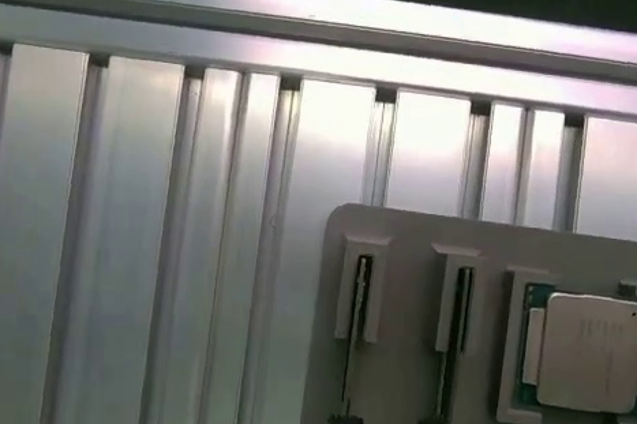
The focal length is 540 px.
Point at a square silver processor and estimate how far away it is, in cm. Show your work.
Pixel: (591, 371)
Endpoints: (581, 409), (590, 296)
Size in pixels = √((590 − 581)² + (409 − 296)²) = 113 px
Physical size ≈ 4.2 cm
Distance from the camera = focal length × physical size ÷ size in pixels = 540 × 4.2 ÷ 113 = 20.1 cm
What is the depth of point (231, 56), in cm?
22.0
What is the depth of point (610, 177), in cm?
22.3
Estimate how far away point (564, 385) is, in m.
0.200
